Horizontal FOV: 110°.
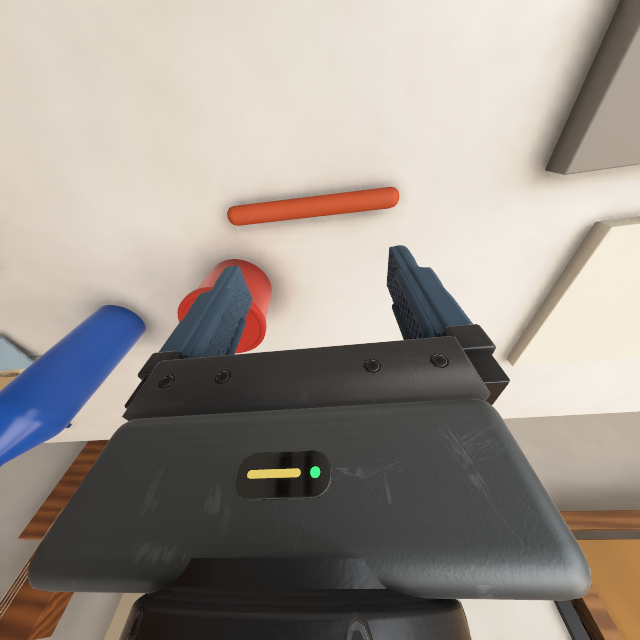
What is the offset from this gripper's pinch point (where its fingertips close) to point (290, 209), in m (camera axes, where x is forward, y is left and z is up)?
(0.102, 0.030, 0.094)

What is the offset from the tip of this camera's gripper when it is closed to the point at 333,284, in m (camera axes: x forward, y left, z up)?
(0.192, -0.024, 0.024)

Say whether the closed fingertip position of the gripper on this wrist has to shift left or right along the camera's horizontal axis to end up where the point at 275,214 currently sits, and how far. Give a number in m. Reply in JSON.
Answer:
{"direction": "left", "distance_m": 0.047}

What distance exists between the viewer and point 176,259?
0.316 meters

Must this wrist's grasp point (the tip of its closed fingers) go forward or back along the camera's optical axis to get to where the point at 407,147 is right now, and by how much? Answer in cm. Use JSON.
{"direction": "forward", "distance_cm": 8.1}

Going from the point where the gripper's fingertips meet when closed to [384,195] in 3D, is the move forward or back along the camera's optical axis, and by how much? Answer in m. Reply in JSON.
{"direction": "forward", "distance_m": 0.092}

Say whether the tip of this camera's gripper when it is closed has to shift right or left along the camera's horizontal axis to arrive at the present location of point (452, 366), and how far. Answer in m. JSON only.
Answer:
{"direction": "right", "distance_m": 0.038}

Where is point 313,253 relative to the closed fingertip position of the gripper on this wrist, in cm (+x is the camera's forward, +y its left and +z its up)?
(15.9, 0.6, 6.1)

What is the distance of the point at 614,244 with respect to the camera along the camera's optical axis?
0.276 m

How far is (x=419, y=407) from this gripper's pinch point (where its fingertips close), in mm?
114

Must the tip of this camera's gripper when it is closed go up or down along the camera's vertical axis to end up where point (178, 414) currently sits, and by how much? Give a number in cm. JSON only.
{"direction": "down", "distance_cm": 5.5}

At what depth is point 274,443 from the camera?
4.9 cm

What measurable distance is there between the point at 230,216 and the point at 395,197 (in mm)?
186

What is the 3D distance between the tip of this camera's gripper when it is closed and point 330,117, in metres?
0.179

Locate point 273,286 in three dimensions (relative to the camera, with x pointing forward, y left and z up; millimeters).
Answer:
(345, 71, 51)

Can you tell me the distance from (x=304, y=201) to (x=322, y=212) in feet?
0.075

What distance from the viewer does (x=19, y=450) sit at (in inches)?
9.50

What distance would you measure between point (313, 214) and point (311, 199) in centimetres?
1.5

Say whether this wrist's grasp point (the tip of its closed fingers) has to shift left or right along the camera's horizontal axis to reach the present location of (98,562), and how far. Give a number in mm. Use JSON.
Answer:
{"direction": "left", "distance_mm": 35}

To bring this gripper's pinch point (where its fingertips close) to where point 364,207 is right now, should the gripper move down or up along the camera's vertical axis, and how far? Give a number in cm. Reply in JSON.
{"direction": "up", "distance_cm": 9.6}
